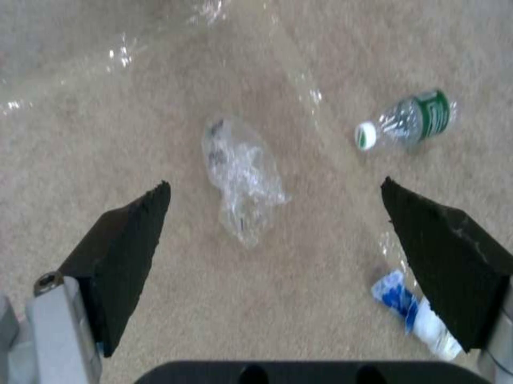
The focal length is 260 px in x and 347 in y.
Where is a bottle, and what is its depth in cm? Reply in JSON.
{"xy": [421, 116], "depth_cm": 39.7}
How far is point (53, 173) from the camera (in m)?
0.33
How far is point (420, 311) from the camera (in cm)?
34.7
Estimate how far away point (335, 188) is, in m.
0.41
